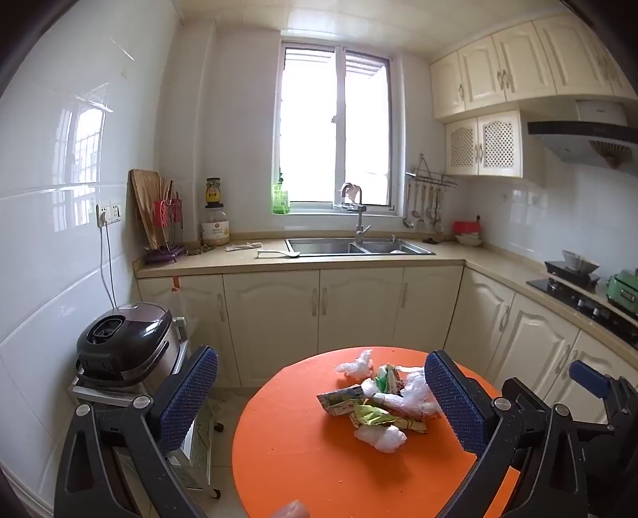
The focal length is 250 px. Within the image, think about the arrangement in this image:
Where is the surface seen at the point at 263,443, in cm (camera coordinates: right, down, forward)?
(-11.4, 32.6, 41.6)

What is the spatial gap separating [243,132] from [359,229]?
3.208 ft

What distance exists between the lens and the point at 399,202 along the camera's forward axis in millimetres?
1795

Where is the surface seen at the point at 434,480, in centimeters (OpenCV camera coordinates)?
(20.9, 37.3, 32.2)

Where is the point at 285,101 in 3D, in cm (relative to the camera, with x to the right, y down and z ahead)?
(-25.0, -122.3, 142.9)

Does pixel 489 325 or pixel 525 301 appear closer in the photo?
pixel 525 301

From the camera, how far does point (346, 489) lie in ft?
1.072

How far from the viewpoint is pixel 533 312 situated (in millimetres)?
881

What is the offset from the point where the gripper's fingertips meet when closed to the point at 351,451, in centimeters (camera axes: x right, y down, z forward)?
(5.7, 30.0, 27.7)

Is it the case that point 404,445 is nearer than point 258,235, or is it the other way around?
point 404,445

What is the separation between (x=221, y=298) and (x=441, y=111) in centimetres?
200.1

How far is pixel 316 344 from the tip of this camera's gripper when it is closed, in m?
1.244

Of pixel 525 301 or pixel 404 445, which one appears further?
pixel 525 301

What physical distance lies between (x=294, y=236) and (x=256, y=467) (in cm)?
143.7

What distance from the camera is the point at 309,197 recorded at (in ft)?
5.634

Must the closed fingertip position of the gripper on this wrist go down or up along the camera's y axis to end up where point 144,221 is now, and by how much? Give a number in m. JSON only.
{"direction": "up", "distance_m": 0.304}

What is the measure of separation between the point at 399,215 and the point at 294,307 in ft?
3.661

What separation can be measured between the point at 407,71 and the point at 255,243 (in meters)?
1.794

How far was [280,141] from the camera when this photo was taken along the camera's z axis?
1506 mm

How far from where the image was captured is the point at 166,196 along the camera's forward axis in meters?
1.058

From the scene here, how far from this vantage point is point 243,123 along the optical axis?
1323 millimetres

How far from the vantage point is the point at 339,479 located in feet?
1.139

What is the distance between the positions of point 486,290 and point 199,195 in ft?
5.710

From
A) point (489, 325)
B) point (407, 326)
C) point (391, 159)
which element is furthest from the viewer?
point (391, 159)

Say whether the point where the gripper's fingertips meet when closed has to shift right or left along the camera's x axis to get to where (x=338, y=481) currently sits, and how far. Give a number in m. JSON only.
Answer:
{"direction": "right", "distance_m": 0.030}

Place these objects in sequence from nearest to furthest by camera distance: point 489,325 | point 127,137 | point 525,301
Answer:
point 127,137, point 525,301, point 489,325

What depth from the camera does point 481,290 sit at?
123.1cm
